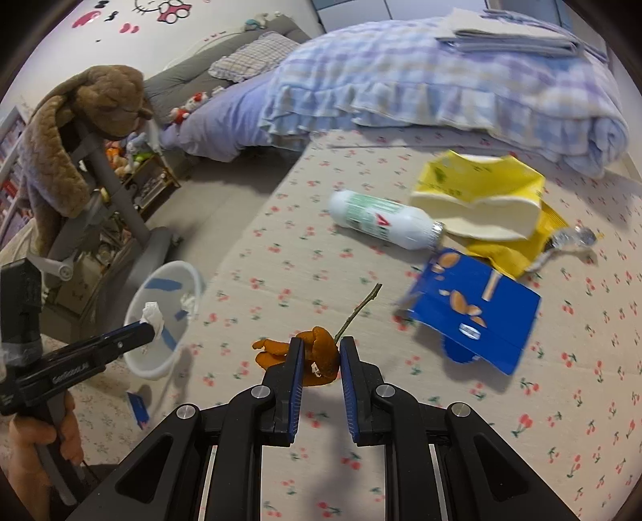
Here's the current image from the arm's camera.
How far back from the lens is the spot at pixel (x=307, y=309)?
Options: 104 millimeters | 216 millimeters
216 millimeters
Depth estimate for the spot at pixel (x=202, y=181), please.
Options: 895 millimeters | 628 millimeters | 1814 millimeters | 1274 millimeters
1274 millimeters
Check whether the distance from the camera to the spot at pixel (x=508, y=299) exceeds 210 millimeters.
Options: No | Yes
No
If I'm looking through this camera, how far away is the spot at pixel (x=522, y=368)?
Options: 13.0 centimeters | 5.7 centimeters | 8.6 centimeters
13.0 centimeters
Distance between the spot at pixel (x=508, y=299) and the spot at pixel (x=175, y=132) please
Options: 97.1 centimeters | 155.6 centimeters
155.6 centimeters
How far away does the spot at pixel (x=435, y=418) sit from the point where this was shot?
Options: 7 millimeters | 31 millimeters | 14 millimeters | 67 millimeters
67 millimeters
